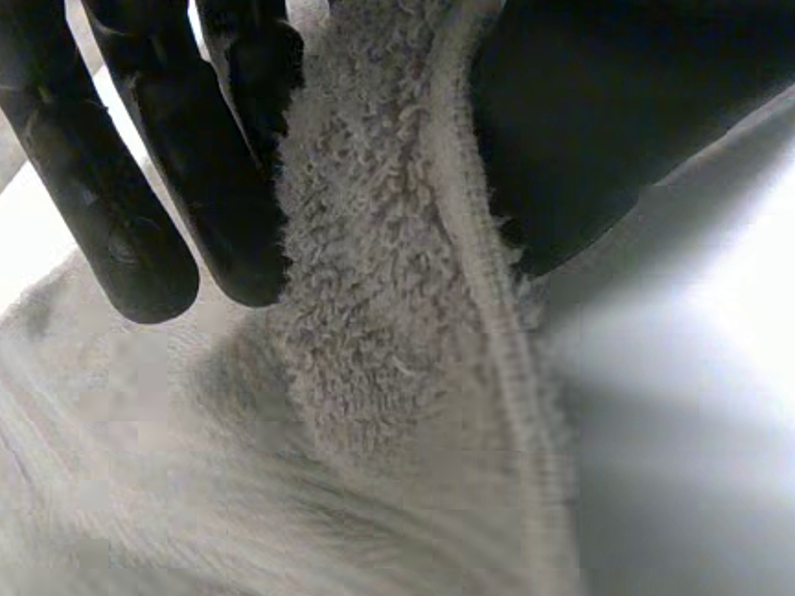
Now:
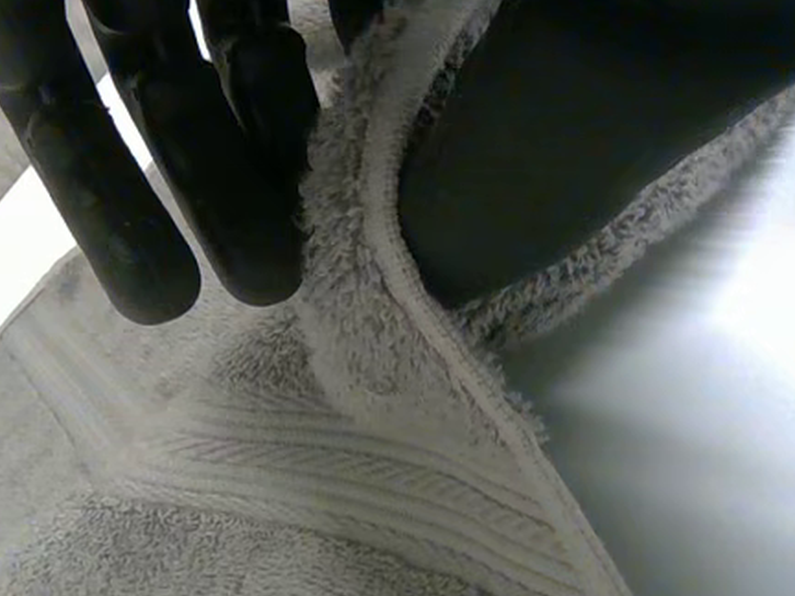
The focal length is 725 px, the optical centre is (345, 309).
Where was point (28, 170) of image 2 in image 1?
[0, 196]
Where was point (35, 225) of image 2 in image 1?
[0, 259]
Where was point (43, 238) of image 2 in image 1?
[13, 271]
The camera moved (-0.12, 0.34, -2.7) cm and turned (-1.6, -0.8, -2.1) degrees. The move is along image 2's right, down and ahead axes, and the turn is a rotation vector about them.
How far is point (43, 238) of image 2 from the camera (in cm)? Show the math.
In image 1: (13, 271)
Lens distortion: small
With the camera's turn undone = (13, 271) rotated by (1.6, 0.8, 2.1) degrees = (26, 239)
Parallax in x = 26 − 43 = -17 px
Pixels from centre = 26 − 345 = -319 px
Depth = (focal length × move right − pixels from centre × move ahead) / parallax = (725 × (-0.12) − (-319) × (-2.7)) / (-17) = (-87 − 861.3) / (-17) = -948.3 / (-17) = 55.8 cm
